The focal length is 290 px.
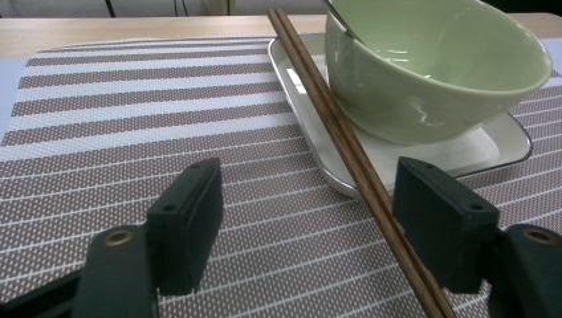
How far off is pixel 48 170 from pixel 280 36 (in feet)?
0.550

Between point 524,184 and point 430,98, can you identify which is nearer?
point 430,98

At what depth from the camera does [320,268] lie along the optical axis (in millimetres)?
135

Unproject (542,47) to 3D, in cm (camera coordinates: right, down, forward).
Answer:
(14.0, -6.0, 15.4)

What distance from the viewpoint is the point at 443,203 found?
67mm

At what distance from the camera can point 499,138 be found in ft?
0.647

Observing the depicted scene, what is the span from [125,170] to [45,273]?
56mm

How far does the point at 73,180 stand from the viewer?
0.479 ft

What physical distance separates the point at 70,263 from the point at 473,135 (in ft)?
0.810

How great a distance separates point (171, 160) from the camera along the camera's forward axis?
0.161m

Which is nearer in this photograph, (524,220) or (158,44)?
(524,220)

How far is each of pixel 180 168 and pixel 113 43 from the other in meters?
0.154

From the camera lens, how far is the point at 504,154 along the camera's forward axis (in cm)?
19.0

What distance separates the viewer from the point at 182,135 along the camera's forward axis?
0.568ft

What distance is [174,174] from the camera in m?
0.156

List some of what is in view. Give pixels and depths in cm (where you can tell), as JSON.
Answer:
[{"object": "green bowl", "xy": [430, 73]}, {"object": "small white dish", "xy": [345, 176], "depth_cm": 16.4}, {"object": "striped mat", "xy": [134, 151], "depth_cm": 16.2}, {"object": "chopsticks", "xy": [345, 147], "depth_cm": 15.5}]

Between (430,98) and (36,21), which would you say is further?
(36,21)

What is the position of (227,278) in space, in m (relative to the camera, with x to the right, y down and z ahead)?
(-0.024, 0.053, 0.127)
